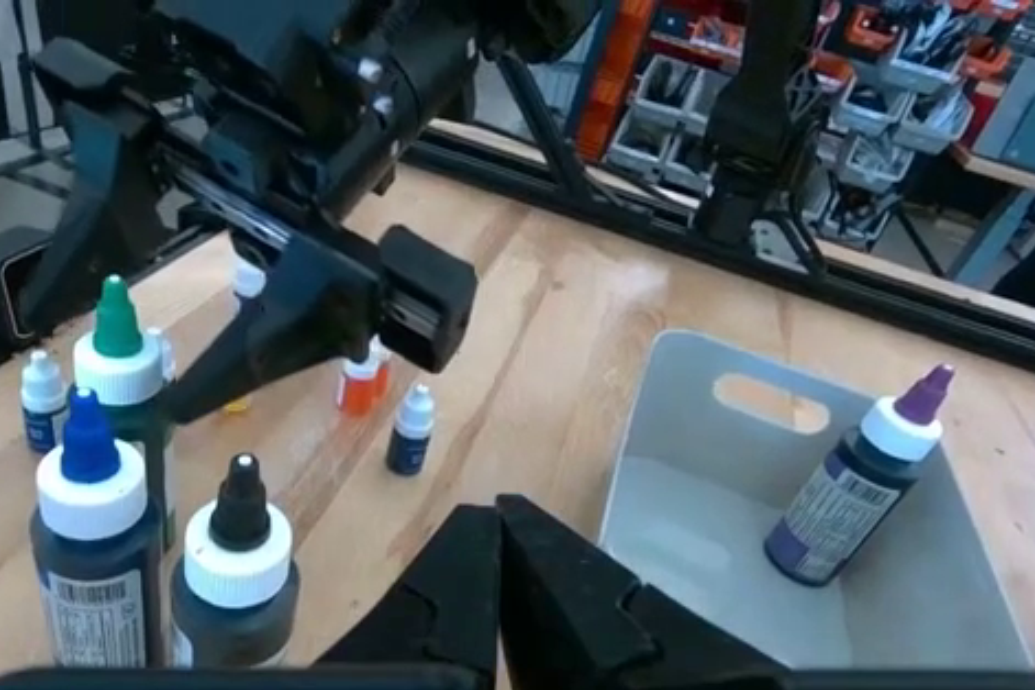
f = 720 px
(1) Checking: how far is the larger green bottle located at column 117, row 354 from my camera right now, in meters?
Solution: Roughly 0.229 meters.
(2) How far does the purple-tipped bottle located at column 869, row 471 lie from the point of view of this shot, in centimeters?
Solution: 30.3 centimeters, roughly.
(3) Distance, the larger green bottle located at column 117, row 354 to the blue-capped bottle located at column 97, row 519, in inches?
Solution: About 2.5 inches.
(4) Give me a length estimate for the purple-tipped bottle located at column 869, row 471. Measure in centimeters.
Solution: I make the purple-tipped bottle located at column 869, row 471 about 11.7 centimeters.
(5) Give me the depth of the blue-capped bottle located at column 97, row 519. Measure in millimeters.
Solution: About 188 millimeters from the camera.
